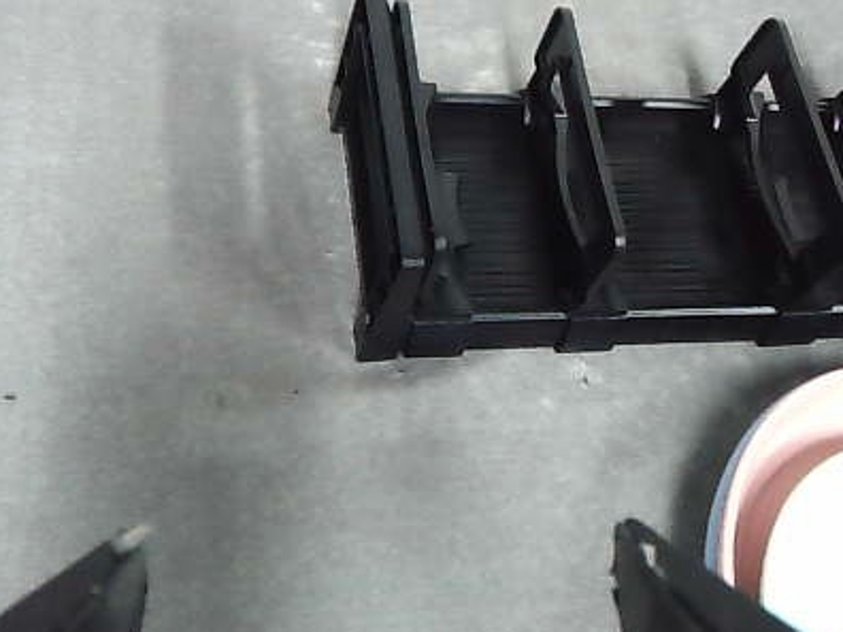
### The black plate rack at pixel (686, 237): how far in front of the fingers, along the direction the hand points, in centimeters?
Approximately 30.9 cm

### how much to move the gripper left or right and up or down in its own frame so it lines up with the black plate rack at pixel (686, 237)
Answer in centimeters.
Right: 13.3 cm, down: 4.3 cm

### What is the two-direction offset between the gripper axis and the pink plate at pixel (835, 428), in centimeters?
Right: 18.2 cm, down: 10.7 cm

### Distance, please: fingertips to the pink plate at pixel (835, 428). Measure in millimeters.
Approximately 325 mm

